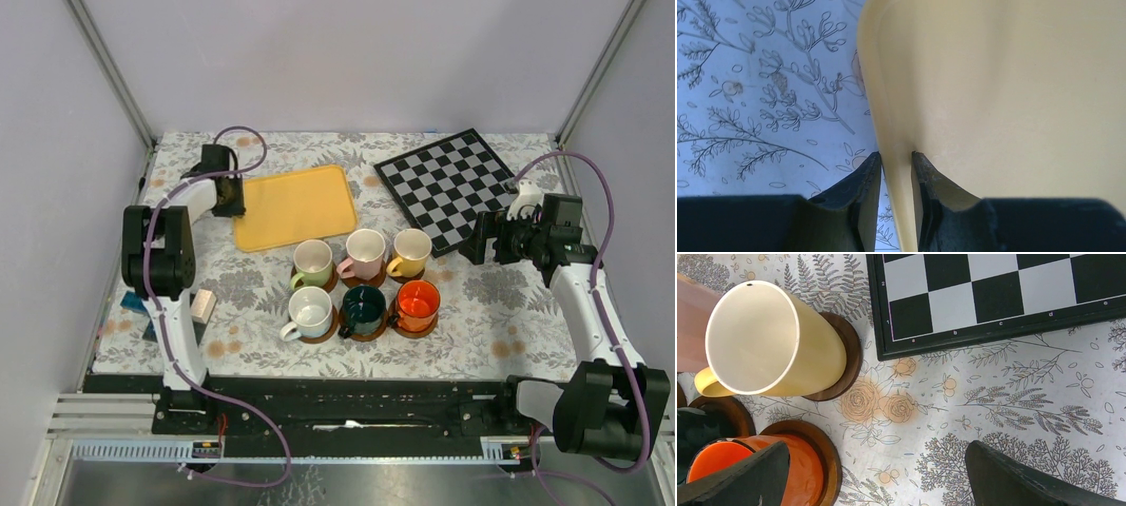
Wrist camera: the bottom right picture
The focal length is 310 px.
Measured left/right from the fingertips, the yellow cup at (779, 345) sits 8.5 cm left.
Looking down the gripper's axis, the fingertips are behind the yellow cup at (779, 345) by 13.4 cm.
